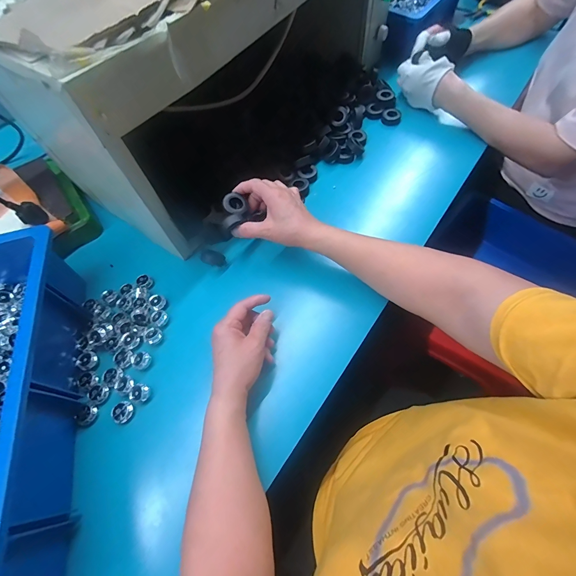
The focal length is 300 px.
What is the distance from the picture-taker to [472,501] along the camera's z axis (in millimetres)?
208

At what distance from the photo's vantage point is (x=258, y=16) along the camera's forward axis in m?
0.383

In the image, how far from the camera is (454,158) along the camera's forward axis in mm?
554

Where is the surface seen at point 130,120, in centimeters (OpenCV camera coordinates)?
(-16.6, -17.6, 31.8)

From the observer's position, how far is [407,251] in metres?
0.360

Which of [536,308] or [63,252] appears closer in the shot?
[536,308]

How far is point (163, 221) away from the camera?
42.0cm

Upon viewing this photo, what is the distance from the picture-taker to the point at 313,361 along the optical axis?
0.403 m

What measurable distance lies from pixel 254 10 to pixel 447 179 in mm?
387

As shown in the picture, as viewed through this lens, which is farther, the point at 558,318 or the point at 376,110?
the point at 376,110

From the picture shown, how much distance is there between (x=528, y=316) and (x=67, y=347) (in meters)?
0.530

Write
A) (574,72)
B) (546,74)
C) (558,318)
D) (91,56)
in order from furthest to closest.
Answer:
(546,74) > (574,72) > (91,56) > (558,318)

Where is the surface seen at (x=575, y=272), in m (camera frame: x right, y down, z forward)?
(0.660, -0.036, 0.692)

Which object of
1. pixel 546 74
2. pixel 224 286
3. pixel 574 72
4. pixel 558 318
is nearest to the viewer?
pixel 558 318

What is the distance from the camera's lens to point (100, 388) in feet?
1.291

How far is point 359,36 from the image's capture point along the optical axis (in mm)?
632

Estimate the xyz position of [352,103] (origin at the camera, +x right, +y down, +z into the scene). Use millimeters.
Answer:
(136, -388, 633)

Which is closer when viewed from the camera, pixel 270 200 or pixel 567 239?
pixel 270 200

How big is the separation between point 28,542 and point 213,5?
565 millimetres

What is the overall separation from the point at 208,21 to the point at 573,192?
28.51 inches

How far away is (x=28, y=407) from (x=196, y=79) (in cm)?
39.8

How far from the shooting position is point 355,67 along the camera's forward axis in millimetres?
661

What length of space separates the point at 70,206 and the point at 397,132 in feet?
2.047
